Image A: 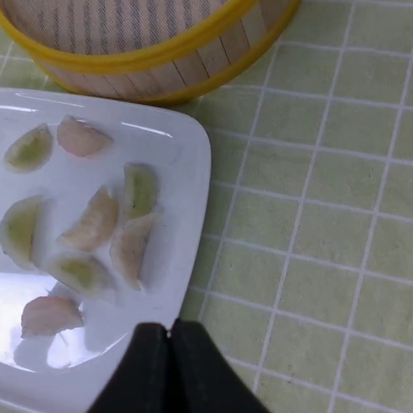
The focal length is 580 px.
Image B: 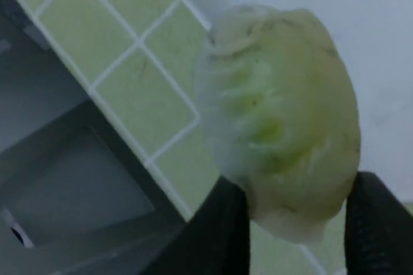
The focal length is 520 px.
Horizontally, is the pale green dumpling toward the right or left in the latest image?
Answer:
right
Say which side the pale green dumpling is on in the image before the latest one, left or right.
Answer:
left
